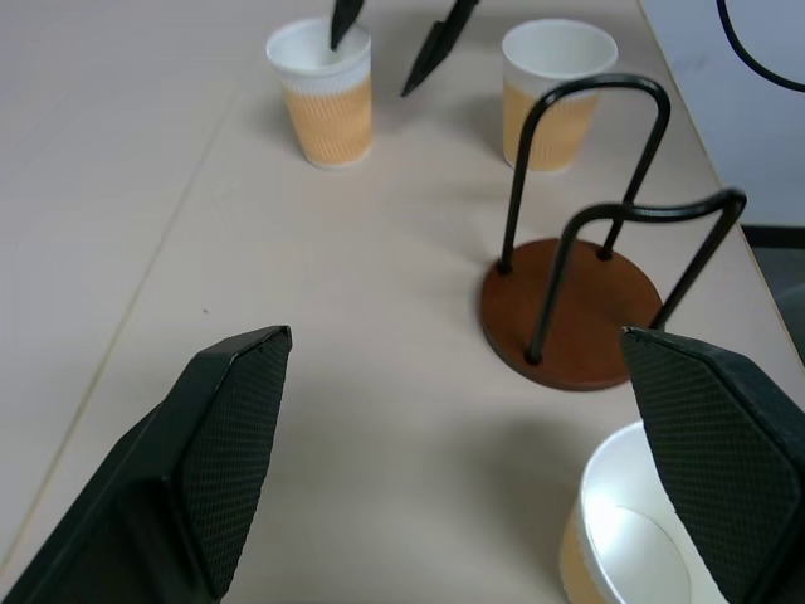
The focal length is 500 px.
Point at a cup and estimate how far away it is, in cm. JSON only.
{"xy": [325, 82], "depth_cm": 32.0}
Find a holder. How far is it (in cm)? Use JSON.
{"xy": [608, 295], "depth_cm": 29.0}
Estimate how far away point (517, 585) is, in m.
0.216
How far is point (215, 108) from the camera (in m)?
0.439
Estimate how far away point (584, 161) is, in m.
0.370
